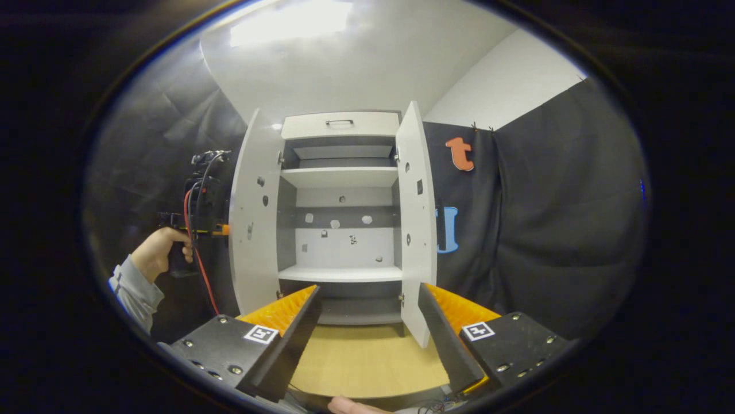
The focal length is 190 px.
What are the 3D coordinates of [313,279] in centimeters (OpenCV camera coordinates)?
(-18.6, 25.9, 56.6)

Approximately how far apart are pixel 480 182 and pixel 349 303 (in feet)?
3.349

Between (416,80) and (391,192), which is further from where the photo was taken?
(416,80)

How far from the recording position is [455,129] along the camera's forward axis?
1.013m

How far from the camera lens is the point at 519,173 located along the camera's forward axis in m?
0.777

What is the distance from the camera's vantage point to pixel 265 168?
518mm

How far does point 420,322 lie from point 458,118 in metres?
1.965

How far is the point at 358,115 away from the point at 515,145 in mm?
954

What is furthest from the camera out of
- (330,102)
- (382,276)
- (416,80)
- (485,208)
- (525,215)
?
(330,102)

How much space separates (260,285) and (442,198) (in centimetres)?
94.3

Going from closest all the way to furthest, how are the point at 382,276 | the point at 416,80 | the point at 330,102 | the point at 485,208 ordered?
the point at 382,276, the point at 485,208, the point at 416,80, the point at 330,102

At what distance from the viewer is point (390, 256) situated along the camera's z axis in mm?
873

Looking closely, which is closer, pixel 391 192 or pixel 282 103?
pixel 391 192

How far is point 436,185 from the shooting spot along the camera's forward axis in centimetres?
95.4

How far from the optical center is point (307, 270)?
2.283 ft

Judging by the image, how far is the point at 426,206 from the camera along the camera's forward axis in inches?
15.99

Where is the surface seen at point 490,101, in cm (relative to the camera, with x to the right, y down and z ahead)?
(103.1, -105.7, 102.8)

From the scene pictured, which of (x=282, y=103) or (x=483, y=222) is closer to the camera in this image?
(x=483, y=222)

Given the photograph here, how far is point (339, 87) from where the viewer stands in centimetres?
170.4

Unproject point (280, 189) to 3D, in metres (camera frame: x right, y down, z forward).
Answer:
(-0.353, -0.100, 0.671)

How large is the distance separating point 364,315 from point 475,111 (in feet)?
6.268

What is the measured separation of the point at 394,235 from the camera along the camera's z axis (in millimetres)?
868

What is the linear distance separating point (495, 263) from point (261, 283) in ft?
3.914
